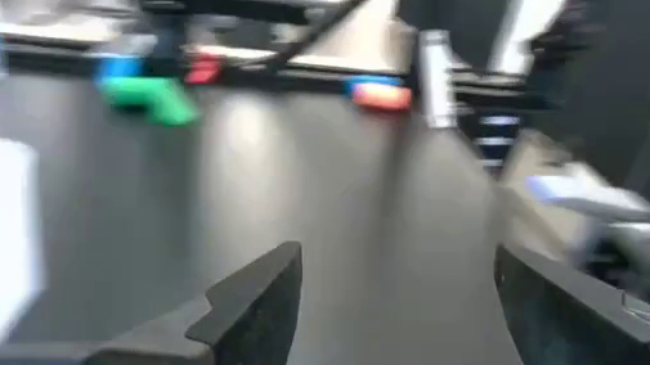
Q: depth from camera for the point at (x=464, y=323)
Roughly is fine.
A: about 0.27 m
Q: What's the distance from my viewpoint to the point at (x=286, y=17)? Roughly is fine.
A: about 0.95 m
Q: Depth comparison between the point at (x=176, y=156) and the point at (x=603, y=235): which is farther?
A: the point at (x=176, y=156)
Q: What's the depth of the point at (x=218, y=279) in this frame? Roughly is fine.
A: about 0.28 m
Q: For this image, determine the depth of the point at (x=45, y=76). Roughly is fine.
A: about 0.51 m
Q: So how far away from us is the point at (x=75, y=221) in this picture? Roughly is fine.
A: about 0.31 m
